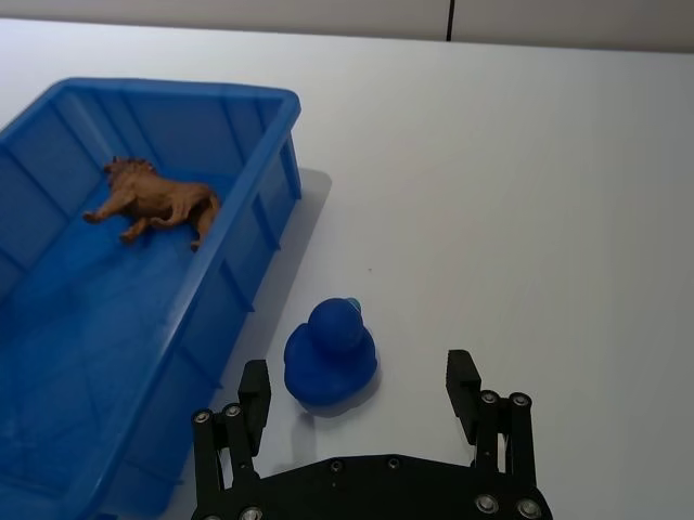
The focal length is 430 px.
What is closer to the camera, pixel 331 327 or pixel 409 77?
pixel 331 327

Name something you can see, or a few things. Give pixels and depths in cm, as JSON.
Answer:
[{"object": "box", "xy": [119, 293], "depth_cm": 26.6}]

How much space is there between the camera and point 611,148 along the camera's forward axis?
0.313 metres

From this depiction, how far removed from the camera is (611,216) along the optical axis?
0.276 m

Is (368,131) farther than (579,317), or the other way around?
(368,131)

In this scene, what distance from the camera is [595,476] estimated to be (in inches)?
7.49

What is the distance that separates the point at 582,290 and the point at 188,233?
0.252 metres

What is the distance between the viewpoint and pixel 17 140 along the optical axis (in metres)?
0.264

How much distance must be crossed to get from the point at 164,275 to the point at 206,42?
310 mm

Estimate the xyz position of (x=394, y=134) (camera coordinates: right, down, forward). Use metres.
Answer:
(0.039, -0.101, 0.344)

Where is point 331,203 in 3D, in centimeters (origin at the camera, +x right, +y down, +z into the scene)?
(-1.0, -4.1, 30.3)

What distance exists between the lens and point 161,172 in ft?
1.085

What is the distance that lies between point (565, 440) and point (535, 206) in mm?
151

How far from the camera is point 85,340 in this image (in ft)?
0.810

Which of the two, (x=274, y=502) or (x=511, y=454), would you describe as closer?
(x=274, y=502)

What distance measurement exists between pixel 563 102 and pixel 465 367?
0.944 feet

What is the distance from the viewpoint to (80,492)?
0.452ft

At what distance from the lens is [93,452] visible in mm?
145
